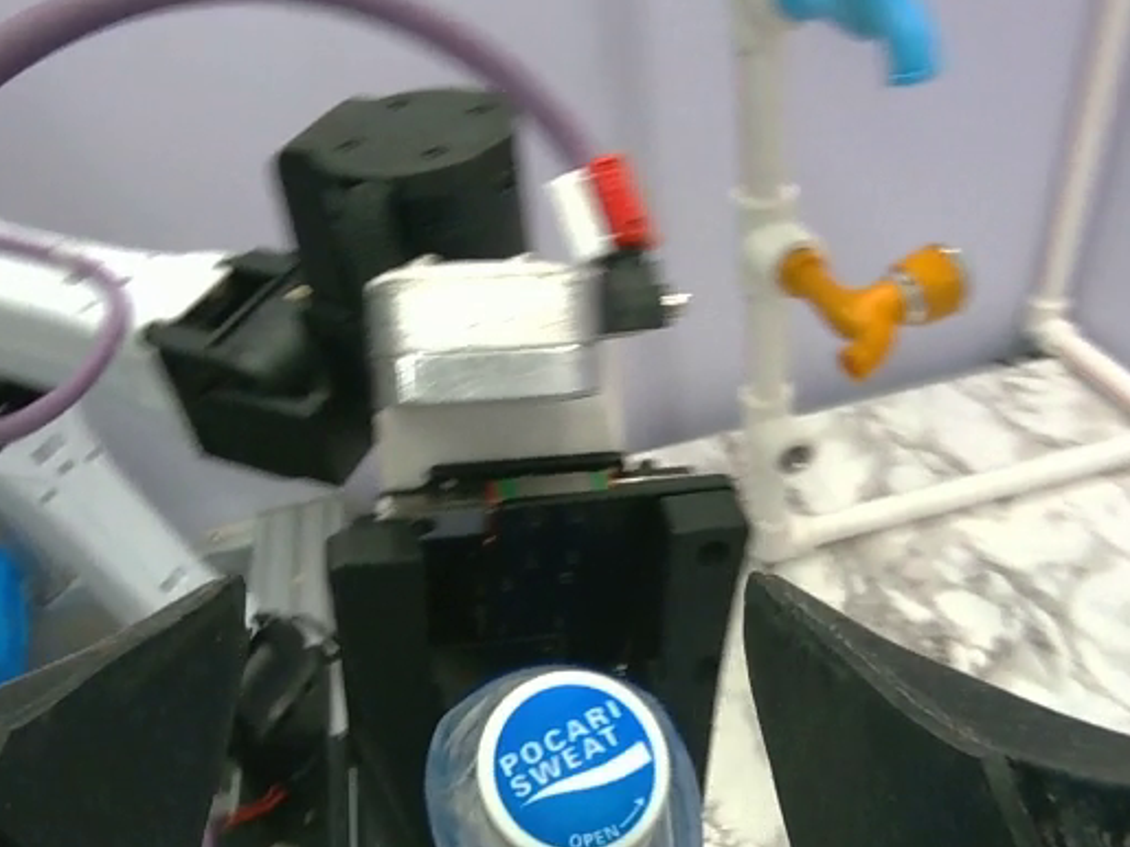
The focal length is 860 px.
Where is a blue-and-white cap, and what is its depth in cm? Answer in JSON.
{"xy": [575, 758], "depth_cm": 13.1}
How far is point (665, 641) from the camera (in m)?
0.207
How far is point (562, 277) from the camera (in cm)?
15.8
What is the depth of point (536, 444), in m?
0.205
